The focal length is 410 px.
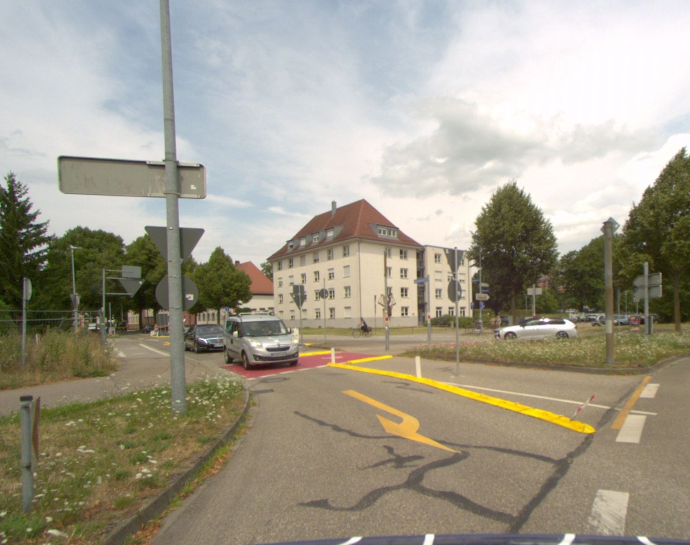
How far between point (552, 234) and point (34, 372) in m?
29.4

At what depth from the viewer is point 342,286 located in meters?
57.5

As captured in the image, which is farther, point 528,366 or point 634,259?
point 634,259

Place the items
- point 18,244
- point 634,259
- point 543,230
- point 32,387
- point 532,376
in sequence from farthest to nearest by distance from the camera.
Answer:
point 18,244, point 543,230, point 634,259, point 32,387, point 532,376

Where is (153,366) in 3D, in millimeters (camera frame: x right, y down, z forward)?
(-6954, 3639, 17103)

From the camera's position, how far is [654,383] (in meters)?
8.44

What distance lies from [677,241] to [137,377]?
27.7 m

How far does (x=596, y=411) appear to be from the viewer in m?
6.34

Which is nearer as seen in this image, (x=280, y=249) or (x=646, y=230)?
(x=646, y=230)

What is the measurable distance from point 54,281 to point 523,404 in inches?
2471

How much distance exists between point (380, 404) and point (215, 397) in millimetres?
3145

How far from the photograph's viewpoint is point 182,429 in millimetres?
6434

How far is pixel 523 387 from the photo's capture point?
8968mm

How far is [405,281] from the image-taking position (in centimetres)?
5872

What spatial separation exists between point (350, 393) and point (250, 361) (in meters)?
5.49

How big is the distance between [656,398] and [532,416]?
302 centimetres

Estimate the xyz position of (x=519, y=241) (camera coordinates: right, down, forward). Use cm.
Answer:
(1469, -270, 3307)

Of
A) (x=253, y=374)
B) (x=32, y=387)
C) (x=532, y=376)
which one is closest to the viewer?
(x=532, y=376)

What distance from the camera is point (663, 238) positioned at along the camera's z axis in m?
23.1

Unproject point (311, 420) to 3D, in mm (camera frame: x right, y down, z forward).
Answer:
(-528, 2553, 7168)

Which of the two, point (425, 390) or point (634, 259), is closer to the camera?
point (425, 390)

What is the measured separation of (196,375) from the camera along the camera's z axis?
14366 millimetres

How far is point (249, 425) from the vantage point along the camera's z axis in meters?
7.19
